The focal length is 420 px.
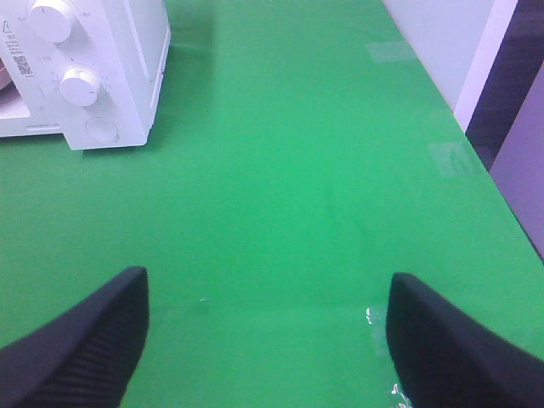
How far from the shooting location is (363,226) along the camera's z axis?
1.447ft

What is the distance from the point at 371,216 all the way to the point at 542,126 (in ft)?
2.839

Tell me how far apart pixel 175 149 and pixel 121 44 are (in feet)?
0.454

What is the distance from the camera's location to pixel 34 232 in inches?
17.65

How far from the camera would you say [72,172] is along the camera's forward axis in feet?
1.664

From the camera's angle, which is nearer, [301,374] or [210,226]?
[301,374]

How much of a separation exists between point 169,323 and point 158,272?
5.5 cm

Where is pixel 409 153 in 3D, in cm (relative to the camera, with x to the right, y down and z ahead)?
(16.5, -4.2, 51.4)

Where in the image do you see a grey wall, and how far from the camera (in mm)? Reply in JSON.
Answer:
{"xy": [441, 43], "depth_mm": 584}

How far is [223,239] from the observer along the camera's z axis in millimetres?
435

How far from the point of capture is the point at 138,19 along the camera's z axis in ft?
1.651

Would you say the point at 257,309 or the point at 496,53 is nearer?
the point at 257,309

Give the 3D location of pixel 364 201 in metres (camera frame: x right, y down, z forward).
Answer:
(0.100, 0.014, 0.464)

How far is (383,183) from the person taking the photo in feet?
1.581

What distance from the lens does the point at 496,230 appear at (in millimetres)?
433

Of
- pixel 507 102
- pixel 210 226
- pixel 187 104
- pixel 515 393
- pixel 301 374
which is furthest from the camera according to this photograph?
pixel 507 102

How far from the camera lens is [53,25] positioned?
384mm

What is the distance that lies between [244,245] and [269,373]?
127mm
